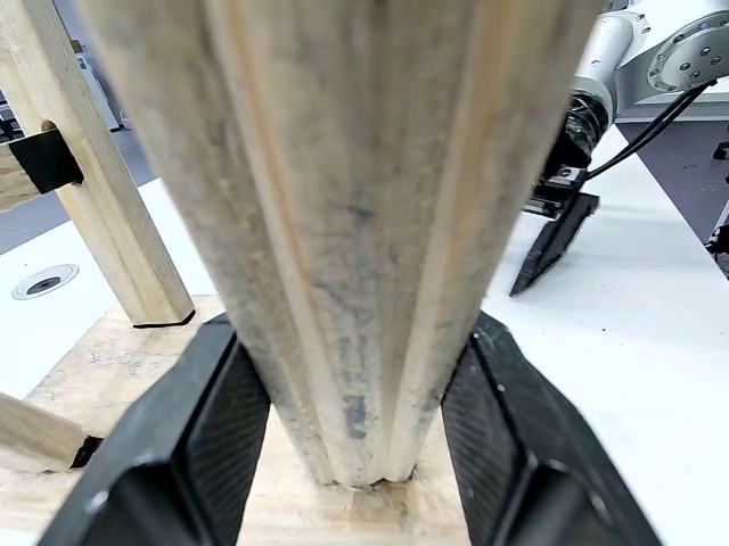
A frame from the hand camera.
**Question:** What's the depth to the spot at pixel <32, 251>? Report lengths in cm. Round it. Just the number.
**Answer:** 35

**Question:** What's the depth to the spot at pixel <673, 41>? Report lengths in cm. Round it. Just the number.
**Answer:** 22

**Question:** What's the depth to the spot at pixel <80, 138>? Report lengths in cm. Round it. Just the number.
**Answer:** 17

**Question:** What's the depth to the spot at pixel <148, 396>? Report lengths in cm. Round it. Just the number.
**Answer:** 6

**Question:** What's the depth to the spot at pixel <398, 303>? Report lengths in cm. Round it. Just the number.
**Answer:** 6

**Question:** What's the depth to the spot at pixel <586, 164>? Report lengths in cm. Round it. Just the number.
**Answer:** 22

